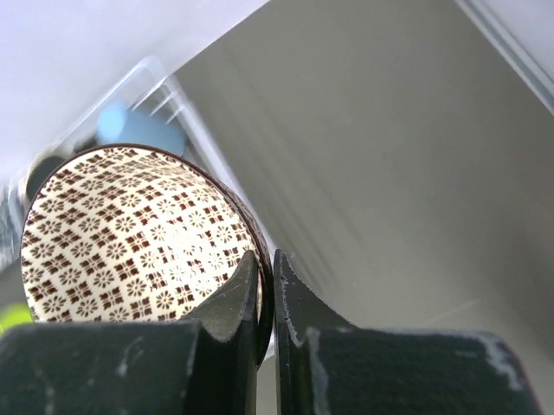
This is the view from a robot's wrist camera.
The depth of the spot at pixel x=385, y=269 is 41.2 cm.
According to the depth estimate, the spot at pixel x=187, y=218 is 16.9 cm from the camera.
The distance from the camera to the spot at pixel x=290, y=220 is 45.9 cm.
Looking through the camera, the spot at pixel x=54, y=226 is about 15.8 cm away.
